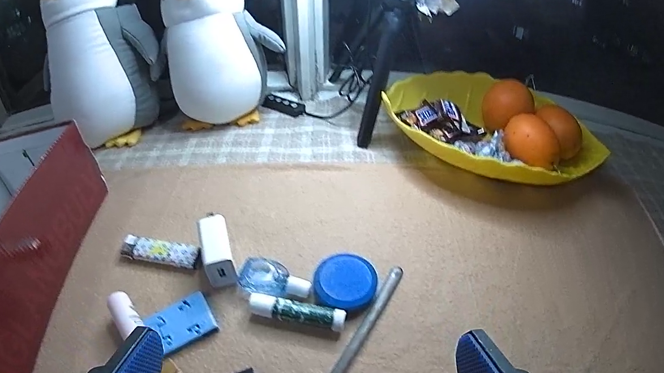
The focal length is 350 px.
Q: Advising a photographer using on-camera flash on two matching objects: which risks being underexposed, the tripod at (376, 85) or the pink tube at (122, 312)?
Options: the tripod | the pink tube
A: the tripod
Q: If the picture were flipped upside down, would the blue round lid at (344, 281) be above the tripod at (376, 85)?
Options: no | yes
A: yes
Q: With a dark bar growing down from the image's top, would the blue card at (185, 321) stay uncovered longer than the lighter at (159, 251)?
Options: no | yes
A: yes
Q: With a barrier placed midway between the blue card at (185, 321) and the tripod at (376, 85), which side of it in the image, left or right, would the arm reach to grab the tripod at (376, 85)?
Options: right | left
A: right
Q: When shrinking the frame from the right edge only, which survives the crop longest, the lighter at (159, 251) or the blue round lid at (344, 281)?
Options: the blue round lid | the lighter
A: the lighter
